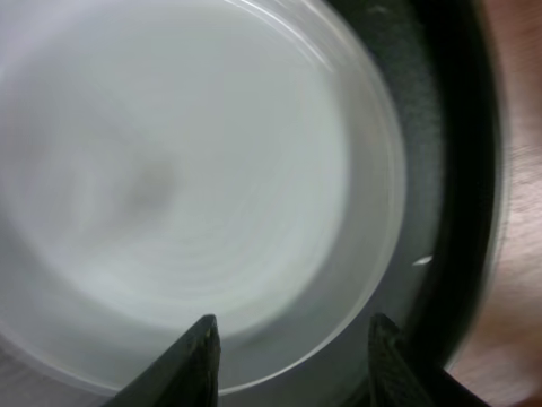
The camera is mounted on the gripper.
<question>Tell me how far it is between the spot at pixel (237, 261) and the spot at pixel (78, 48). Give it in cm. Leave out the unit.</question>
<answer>11.2</answer>
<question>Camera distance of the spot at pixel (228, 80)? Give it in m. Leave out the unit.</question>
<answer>0.156</answer>
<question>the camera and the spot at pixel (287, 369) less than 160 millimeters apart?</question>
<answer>no</answer>
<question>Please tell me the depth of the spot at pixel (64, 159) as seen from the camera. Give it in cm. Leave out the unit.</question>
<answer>16.3</answer>
